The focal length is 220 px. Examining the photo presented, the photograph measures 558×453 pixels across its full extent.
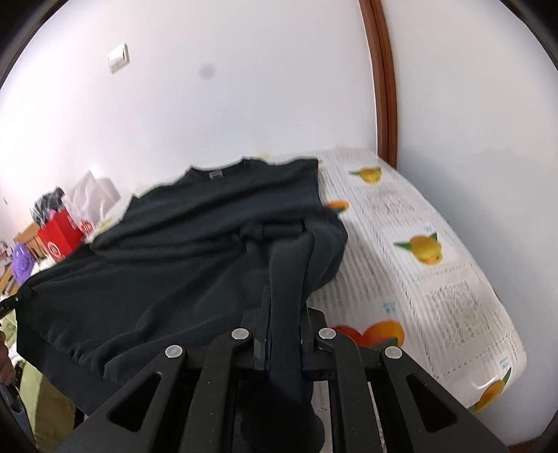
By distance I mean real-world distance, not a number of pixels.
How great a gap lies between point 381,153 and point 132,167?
0.909 metres

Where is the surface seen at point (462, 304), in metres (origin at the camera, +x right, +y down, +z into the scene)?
(0.210, 0.079, 0.177)

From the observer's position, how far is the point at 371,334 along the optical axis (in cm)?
18.6

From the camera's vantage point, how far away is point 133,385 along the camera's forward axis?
0.147 feet

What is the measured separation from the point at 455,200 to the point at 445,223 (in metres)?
0.171

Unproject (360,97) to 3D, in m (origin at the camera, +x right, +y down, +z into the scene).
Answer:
(0.262, -0.456, 0.575)

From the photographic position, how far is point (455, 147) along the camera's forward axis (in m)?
0.339

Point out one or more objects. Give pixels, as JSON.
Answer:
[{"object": "little grey tag", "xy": [215, 174]}]

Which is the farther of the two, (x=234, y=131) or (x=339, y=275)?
(x=234, y=131)

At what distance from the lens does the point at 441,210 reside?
0.444 meters

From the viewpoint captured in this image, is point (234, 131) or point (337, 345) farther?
point (234, 131)

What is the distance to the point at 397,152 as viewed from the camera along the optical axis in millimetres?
598

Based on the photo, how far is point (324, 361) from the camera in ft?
0.225

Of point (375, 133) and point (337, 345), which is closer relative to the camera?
point (337, 345)

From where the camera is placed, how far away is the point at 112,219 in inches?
19.39

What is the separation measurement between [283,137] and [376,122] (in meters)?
0.328

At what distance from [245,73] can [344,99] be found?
0.324 m

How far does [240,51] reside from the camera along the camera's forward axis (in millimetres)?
484
